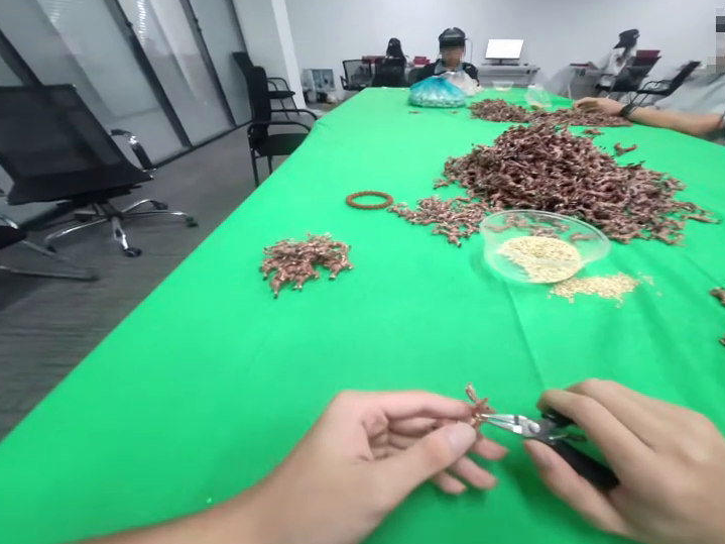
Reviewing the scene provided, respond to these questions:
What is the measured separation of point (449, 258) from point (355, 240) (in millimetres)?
136

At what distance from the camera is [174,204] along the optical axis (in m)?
3.02

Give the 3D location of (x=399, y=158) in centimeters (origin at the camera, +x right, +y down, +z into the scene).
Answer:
(9.2, -36.8, 75.3)

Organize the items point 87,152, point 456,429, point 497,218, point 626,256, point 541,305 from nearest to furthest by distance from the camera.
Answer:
point 456,429 → point 541,305 → point 626,256 → point 497,218 → point 87,152

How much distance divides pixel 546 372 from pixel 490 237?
0.26 metres

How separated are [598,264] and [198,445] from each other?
47.5 cm

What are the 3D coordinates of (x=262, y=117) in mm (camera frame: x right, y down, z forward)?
(-622, -1293, 2012)

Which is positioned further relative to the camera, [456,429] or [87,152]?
[87,152]

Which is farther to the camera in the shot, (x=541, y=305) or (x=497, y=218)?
(x=497, y=218)

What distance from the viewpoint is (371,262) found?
40.7 centimetres

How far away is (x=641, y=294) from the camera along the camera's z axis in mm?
335

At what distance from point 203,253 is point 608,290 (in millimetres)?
508

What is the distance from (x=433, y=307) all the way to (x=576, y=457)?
0.19 meters

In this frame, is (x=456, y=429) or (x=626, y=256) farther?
(x=626, y=256)

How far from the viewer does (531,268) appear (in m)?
0.37

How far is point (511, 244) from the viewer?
1.348 feet

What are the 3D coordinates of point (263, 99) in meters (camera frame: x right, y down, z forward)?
(-0.605, -1.416, 1.961)

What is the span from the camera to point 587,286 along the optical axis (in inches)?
13.79

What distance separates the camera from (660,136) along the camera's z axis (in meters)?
0.86

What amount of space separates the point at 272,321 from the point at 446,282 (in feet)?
0.65

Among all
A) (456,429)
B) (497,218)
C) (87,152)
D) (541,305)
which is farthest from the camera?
(87,152)

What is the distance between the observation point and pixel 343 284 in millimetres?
376

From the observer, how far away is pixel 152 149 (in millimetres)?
2998
